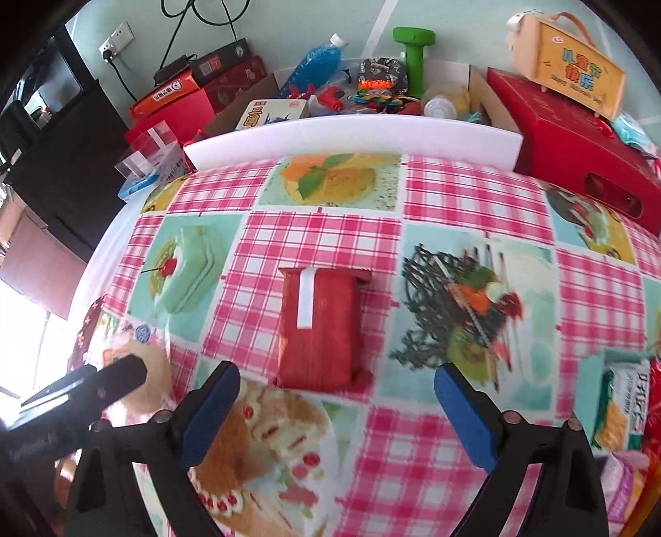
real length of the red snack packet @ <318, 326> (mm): 67
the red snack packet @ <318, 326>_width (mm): 44
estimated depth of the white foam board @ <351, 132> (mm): 210
